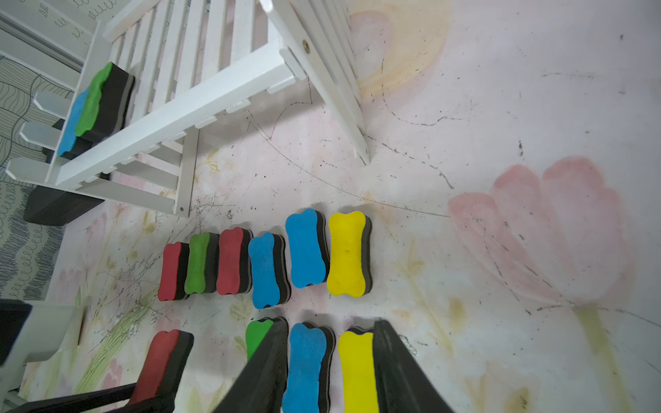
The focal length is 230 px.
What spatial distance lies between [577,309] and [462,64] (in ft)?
0.688

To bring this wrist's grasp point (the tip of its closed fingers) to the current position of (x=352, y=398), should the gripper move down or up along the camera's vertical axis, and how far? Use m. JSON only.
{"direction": "down", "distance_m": 0.093}

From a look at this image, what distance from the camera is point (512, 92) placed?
0.665ft

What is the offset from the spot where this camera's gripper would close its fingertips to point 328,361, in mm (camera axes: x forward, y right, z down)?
(109, 1, 81)

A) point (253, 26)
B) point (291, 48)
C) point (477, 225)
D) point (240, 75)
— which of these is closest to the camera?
point (291, 48)

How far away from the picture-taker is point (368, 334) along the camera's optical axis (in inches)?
7.40

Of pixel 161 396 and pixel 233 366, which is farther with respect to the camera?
pixel 233 366

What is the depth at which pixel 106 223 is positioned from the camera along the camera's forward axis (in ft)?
1.528

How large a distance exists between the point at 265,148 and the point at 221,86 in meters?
0.177

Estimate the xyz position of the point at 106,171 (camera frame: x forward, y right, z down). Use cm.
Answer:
(21.0, -20.0, -2.6)

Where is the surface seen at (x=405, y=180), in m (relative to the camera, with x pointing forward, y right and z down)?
(0.224, 0.076, -0.019)

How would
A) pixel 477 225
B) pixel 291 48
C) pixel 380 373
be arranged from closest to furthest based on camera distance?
pixel 380 373
pixel 291 48
pixel 477 225

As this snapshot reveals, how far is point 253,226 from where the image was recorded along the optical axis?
11.59 inches

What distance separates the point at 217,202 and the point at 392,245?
0.833 ft

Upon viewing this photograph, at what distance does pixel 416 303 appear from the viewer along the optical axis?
0.195 m

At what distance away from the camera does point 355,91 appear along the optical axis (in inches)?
9.71

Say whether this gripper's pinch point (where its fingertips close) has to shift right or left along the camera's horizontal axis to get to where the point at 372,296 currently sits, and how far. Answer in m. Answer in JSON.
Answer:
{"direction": "right", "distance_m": 0.041}

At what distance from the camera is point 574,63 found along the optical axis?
18.8 centimetres

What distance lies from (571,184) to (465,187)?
0.067 m

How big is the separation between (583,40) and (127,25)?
18.54 inches

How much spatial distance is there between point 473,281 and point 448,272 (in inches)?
0.71

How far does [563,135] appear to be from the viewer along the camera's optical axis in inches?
7.05

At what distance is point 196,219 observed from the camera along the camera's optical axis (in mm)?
347

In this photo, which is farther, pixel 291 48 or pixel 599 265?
pixel 599 265

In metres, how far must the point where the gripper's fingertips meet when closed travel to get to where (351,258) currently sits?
0.114

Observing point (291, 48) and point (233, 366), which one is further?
point (233, 366)

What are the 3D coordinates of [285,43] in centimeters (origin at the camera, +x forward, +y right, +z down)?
(11.7, -2.1, -7.5)
